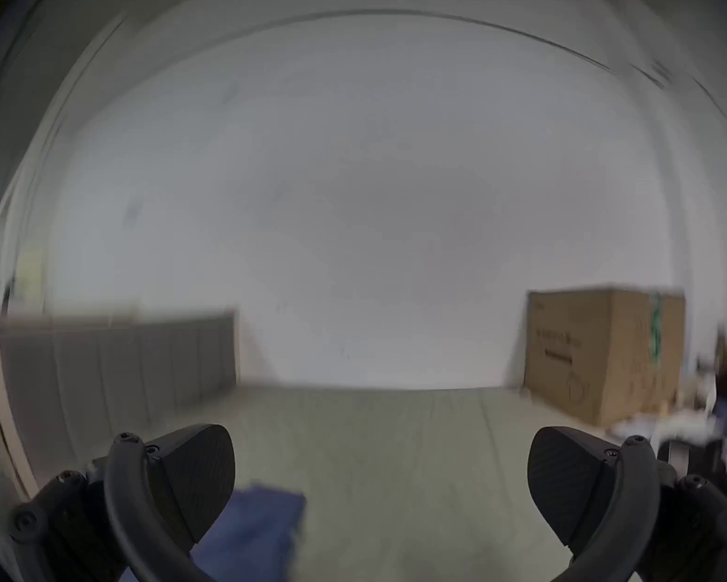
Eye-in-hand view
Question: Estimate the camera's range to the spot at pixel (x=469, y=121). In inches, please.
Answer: 48.8 in, roughly.

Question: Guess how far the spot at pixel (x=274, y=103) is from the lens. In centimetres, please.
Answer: Its depth is about 140.4 cm.

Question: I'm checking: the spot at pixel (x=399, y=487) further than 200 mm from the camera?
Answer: yes

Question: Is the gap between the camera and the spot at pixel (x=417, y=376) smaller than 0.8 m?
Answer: no

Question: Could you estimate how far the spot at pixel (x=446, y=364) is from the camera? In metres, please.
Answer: Estimated at 1.198 m.

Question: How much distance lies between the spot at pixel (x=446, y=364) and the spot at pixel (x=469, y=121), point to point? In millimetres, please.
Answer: The distance is about 1348 mm.

